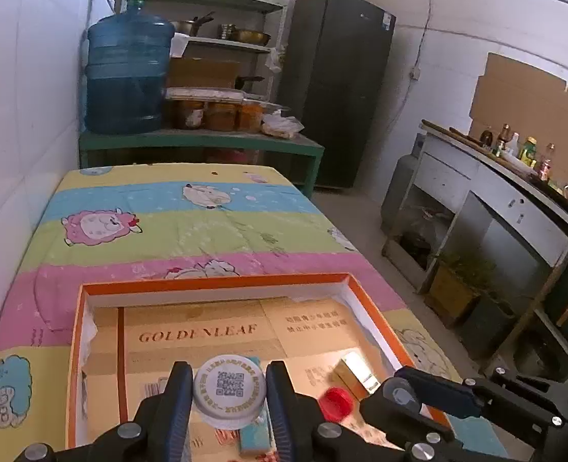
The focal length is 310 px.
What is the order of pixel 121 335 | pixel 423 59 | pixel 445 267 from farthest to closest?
pixel 423 59
pixel 445 267
pixel 121 335

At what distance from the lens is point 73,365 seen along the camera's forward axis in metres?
0.178

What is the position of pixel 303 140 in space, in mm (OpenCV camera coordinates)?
(81, -339, 1134)

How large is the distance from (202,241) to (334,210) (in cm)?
170.2

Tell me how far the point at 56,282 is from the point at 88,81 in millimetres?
757

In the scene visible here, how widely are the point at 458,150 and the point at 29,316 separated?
58.17 inches

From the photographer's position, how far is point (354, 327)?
33.1cm

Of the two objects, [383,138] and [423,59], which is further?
[383,138]

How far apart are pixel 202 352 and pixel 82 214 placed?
0.323 meters

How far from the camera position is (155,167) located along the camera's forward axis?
25.14 inches

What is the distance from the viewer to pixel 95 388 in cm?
18.6

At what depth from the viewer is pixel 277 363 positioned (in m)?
0.110

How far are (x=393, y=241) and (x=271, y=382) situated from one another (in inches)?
64.28

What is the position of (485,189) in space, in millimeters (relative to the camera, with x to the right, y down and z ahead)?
(830, -207, 1093)

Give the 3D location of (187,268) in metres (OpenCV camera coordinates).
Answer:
(-0.114, 0.043, 0.355)

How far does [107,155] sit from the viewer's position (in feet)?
2.947

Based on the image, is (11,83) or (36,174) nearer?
(11,83)

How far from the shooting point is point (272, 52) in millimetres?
1825

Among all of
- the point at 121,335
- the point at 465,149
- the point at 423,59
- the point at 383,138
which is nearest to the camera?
the point at 121,335

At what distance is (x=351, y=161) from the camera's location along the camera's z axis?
2322 millimetres

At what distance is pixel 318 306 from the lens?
0.351 m

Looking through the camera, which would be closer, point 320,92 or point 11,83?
point 11,83

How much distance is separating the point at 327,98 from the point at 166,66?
1.353 metres
